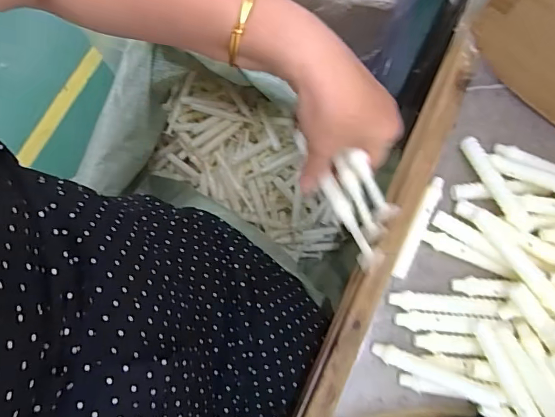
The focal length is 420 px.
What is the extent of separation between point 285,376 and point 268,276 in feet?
0.337

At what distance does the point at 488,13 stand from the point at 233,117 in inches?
19.03

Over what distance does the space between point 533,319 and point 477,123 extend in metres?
0.177

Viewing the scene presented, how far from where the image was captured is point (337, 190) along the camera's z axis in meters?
0.330

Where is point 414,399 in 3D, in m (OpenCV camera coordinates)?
(0.108, 0.149, 0.331)

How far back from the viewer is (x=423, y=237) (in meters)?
0.357

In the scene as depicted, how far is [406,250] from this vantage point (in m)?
0.349

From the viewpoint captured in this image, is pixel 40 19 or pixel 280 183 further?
pixel 40 19

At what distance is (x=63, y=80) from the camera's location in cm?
109.6

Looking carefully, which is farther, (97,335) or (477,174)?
(477,174)

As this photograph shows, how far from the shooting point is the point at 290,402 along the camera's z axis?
1.378 feet

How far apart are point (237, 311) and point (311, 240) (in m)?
0.437

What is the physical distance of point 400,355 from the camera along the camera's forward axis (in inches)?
12.99

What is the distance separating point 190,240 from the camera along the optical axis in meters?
0.408

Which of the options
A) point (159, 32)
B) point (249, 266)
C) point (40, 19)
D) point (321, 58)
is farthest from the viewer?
point (40, 19)

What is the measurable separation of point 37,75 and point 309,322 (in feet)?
3.310

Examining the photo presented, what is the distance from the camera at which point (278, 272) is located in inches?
19.17

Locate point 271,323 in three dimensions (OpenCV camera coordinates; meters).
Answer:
(-0.006, 0.117, 0.430)

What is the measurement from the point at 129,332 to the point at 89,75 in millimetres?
976

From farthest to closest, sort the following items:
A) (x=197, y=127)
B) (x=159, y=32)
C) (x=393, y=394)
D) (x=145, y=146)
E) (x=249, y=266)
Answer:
(x=197, y=127)
(x=145, y=146)
(x=249, y=266)
(x=393, y=394)
(x=159, y=32)

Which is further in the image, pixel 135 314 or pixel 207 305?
pixel 207 305

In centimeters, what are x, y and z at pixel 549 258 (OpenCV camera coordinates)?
(21.2, 3.9, 32.8)

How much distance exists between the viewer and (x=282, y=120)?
0.755 m
